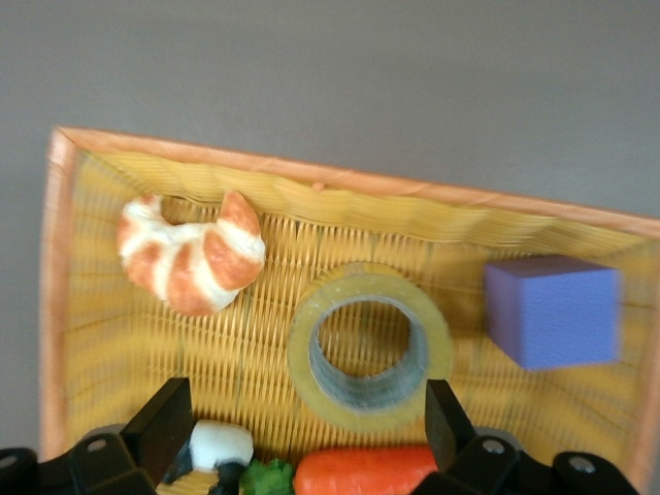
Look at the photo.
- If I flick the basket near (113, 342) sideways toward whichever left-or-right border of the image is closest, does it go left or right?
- Left
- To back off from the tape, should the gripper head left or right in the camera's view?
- Left
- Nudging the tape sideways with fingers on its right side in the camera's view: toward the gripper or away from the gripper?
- Toward the gripper
